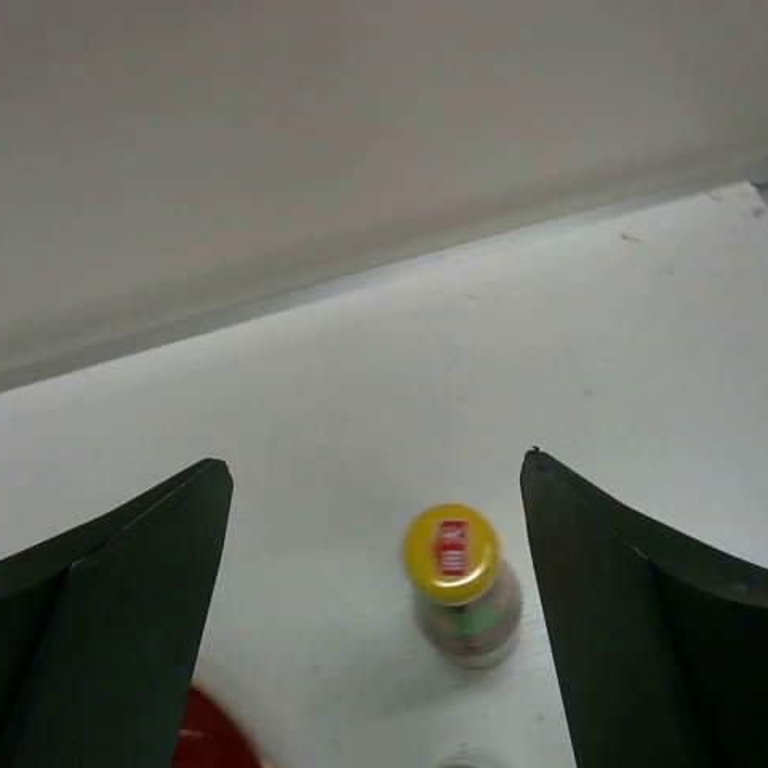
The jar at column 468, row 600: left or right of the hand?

right

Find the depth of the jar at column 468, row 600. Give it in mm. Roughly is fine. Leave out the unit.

210

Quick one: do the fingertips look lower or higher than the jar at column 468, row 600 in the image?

higher

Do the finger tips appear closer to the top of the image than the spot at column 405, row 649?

yes

